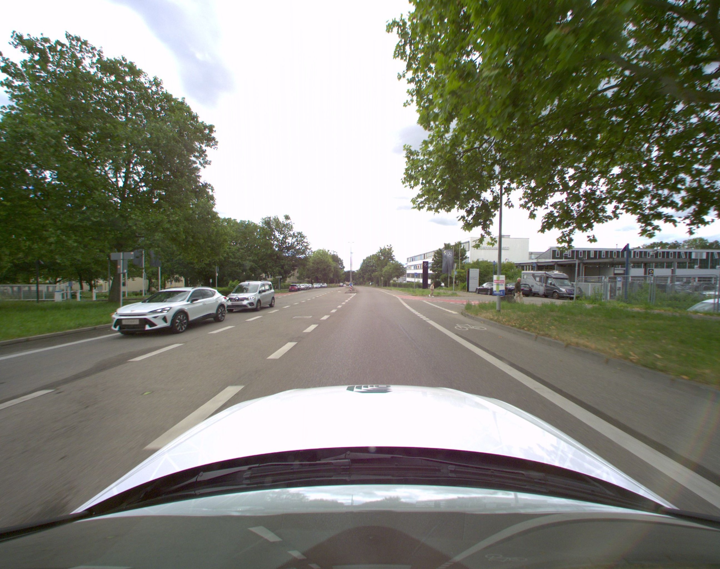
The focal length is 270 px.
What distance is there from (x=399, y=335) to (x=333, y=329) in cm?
219

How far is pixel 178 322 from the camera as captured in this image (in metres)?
8.82

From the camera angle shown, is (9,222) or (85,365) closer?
(85,365)

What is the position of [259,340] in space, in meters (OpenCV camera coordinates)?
(-2.89, 1.55, 7.36)

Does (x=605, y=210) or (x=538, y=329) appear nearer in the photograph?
(x=538, y=329)

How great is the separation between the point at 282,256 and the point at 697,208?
54.9 meters

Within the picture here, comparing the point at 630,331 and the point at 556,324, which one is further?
the point at 556,324

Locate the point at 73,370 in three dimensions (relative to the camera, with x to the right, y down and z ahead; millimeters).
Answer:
(-5341, 1579, 4934)

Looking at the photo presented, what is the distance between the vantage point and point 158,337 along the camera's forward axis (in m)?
8.13

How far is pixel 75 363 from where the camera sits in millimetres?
5486

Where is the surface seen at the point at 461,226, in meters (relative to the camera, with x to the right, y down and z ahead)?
(3.47, -2.00, 9.72)

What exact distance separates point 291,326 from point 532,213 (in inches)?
396

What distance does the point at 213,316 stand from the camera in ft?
36.9

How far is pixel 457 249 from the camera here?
56.2 m

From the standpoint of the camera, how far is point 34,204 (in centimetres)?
1680

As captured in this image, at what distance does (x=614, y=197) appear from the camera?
9.74 m

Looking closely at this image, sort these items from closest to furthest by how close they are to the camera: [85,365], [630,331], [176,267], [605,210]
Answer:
[85,365]
[630,331]
[605,210]
[176,267]

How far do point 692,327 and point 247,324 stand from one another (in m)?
13.3

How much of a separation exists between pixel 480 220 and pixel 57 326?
572 inches

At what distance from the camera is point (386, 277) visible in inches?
2921

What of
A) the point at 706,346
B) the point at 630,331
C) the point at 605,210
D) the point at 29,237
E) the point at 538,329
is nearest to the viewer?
the point at 706,346

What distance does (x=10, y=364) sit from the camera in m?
5.50

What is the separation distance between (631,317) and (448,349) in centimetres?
737
